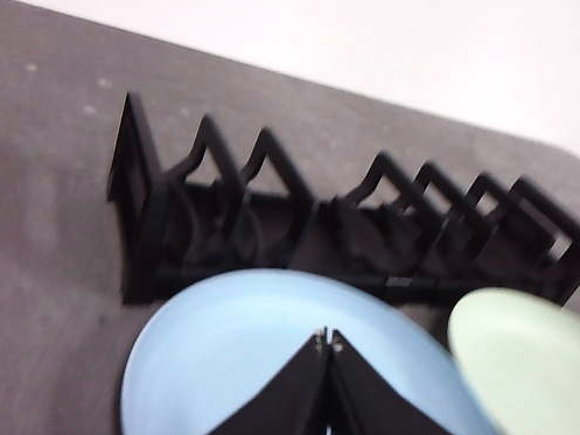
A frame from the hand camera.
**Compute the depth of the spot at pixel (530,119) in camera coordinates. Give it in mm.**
1049

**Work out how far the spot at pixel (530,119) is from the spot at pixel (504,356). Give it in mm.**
788

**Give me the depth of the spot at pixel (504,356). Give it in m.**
0.395

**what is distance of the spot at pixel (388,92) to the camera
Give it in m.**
0.910

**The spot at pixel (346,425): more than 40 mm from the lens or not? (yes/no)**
yes

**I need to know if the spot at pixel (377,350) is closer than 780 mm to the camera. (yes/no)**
yes

